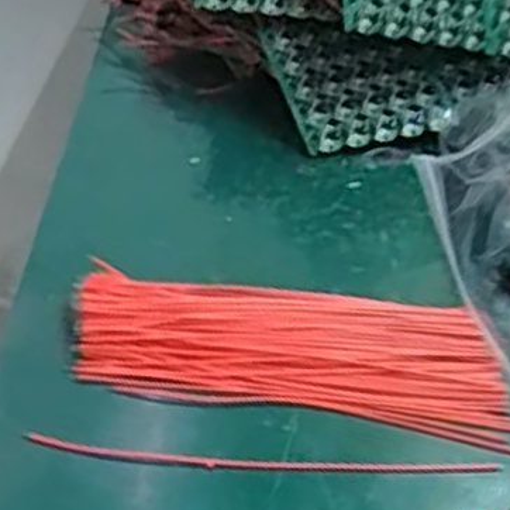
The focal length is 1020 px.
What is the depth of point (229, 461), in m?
0.37
